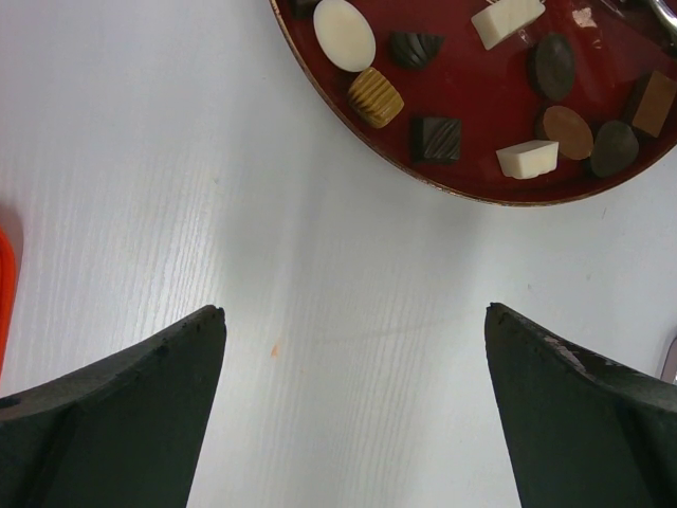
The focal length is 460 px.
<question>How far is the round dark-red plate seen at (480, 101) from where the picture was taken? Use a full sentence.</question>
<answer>Along the camera's viewing axis, the round dark-red plate seen at (480, 101) is 26.9 centimeters out.</answer>
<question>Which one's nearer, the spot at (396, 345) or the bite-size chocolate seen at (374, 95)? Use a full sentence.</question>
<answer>Comparing the spot at (396, 345) with the bite-size chocolate seen at (374, 95), the nearer to the camera is the bite-size chocolate seen at (374, 95).</answer>
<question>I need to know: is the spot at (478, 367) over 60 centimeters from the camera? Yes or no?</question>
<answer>no</answer>
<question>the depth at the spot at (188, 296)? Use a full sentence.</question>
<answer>The spot at (188, 296) lies at roughly 25.9 centimeters from the camera.</answer>
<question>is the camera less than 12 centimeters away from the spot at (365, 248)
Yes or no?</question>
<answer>no</answer>
